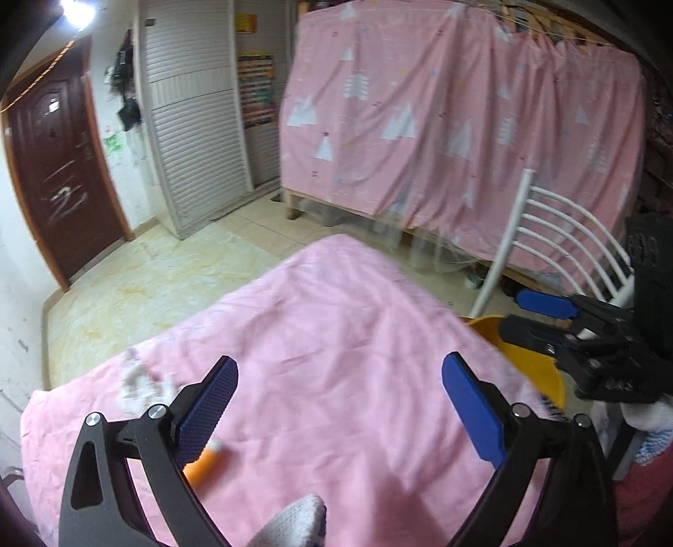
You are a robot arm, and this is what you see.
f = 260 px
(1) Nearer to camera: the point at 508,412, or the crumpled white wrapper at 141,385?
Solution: the point at 508,412
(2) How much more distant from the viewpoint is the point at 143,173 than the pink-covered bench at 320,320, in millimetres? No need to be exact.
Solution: 1249 mm
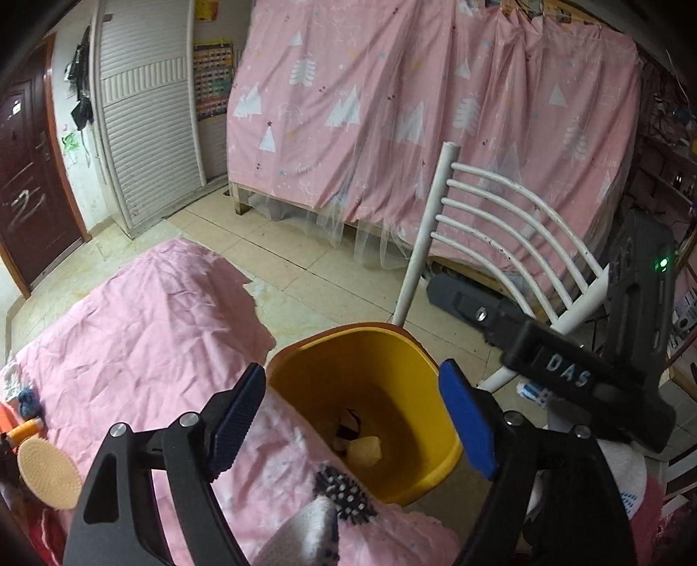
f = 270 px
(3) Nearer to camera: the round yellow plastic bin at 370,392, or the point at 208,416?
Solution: the point at 208,416
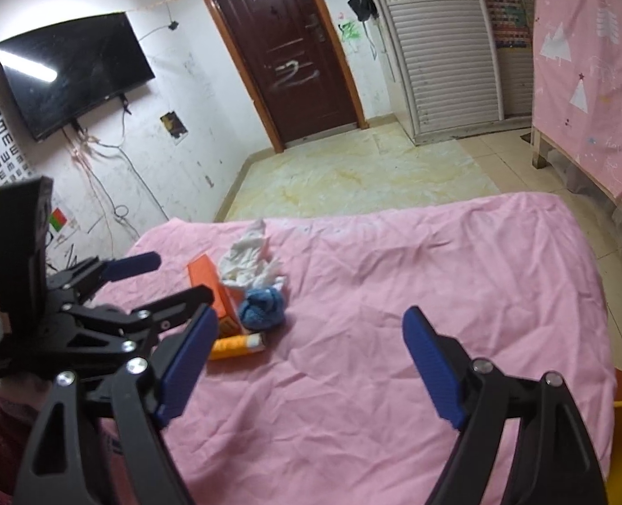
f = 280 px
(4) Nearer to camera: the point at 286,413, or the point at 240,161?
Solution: the point at 286,413
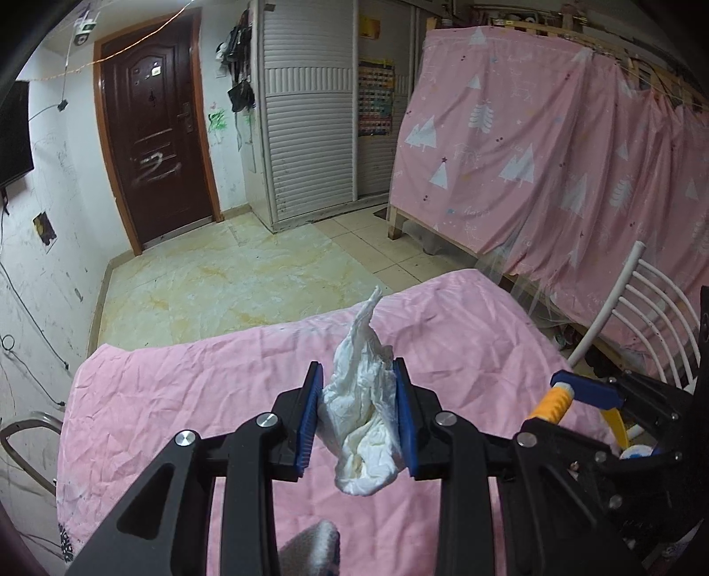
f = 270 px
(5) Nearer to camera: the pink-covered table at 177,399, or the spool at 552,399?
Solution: the spool
